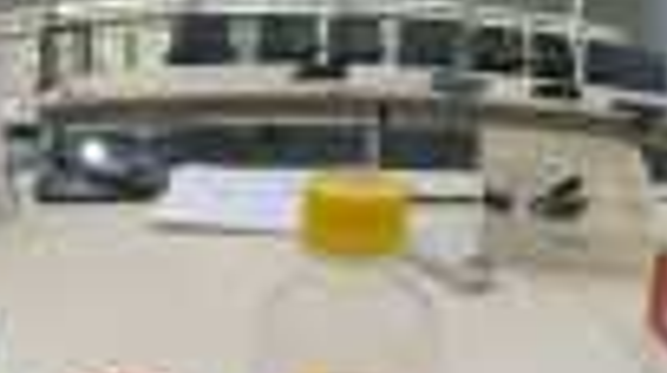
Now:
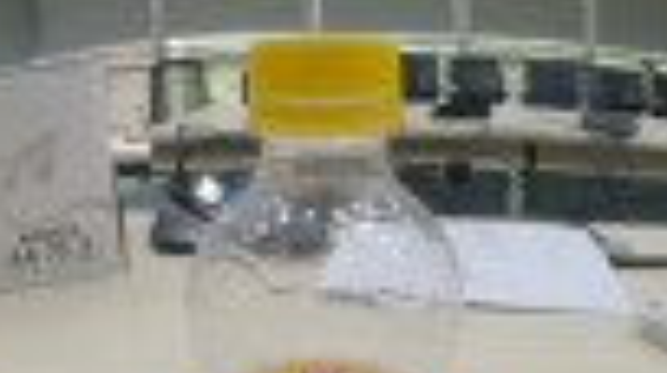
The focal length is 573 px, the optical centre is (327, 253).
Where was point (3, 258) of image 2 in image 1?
out of view
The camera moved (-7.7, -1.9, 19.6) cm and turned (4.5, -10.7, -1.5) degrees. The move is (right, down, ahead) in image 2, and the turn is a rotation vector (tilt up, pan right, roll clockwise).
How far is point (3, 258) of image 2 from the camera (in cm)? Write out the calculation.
Same point in image 1: out of view, so can't triangulate
Depth by eye ≈ 51.7 cm
